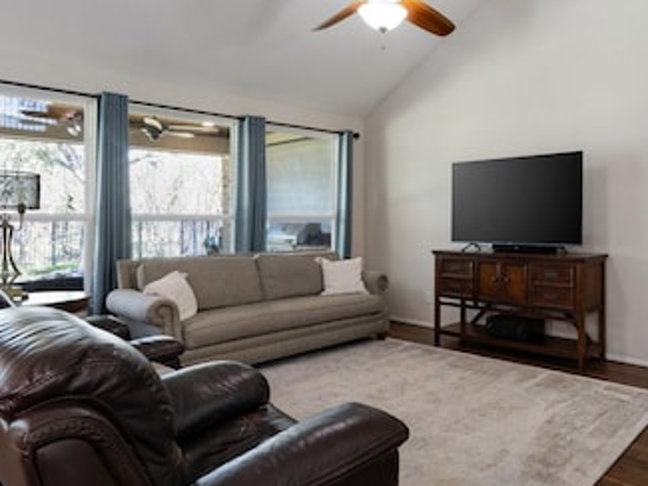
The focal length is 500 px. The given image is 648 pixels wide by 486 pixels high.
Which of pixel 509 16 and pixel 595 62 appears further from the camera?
pixel 509 16

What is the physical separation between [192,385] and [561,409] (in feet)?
7.01

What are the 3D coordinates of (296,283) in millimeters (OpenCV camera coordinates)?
(-198, 380, 5014)

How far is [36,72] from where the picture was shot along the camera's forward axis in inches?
176

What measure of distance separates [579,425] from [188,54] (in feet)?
14.0

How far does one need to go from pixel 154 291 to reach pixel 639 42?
4253 millimetres

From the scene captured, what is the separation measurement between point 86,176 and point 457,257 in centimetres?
320

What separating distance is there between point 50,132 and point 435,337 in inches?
143

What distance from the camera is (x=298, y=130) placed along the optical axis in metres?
5.87

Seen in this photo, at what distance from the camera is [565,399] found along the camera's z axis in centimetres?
306

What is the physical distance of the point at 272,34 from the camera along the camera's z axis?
4680 millimetres

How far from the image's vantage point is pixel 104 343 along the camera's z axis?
1.15 m

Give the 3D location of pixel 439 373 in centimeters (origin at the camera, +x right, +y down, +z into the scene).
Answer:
(91, 100, 380)

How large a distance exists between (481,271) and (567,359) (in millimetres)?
1027

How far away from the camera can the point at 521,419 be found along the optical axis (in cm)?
283

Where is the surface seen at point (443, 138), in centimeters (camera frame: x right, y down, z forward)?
(132, -114, 527)

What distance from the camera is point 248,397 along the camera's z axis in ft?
7.17

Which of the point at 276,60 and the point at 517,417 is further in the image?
the point at 276,60

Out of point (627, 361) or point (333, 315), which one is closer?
point (627, 361)

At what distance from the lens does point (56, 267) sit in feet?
15.6

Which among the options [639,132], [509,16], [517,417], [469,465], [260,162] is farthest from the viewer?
[260,162]

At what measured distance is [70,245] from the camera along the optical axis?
4.78 meters

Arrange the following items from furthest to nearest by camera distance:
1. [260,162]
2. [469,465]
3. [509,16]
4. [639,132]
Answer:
[260,162], [509,16], [639,132], [469,465]
